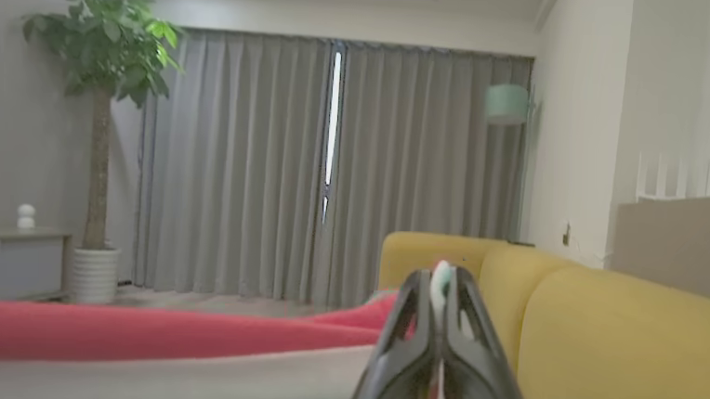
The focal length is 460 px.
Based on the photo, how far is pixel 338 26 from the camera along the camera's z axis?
3496mm

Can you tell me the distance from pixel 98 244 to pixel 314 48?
1.972 m

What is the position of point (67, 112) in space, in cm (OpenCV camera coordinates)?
(-173.1, -51.6, 314.8)

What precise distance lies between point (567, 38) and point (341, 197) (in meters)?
1.884

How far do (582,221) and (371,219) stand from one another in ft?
6.287

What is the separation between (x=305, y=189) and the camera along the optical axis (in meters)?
3.584

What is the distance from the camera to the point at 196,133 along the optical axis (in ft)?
12.283

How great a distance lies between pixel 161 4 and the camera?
12.398 ft

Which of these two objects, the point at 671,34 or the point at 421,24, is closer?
the point at 671,34

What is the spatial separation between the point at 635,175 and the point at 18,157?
10.144ft

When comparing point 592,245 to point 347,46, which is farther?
point 347,46

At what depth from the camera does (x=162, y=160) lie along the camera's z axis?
3.762 m

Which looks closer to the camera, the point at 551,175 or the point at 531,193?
the point at 551,175

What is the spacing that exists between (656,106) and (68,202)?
3.282 metres

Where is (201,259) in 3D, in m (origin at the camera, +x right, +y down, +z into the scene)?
(-1.149, 0.465, 3.689)

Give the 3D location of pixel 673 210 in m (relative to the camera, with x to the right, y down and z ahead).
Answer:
(0.815, 0.021, 1.066)

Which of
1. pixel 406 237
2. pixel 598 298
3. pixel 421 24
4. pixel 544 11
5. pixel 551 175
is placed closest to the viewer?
pixel 598 298

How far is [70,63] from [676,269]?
331.8 cm

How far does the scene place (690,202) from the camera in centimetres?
99.1

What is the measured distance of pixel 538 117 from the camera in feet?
9.616

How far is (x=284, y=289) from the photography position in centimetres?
356.3

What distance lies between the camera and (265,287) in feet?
11.789

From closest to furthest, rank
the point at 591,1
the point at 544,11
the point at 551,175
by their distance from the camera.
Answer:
1. the point at 591,1
2. the point at 551,175
3. the point at 544,11
